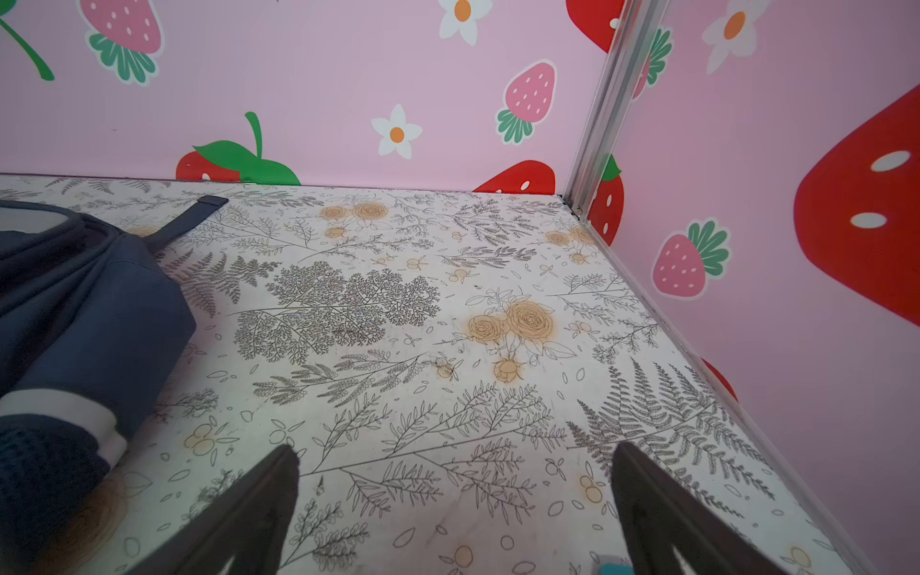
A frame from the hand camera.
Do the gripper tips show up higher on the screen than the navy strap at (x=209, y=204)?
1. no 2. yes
1

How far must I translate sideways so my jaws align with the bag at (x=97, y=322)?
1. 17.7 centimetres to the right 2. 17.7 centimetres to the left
2

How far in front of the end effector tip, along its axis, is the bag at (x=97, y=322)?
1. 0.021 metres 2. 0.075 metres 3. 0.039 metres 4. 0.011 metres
2

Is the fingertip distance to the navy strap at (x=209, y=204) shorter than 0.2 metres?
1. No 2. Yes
1

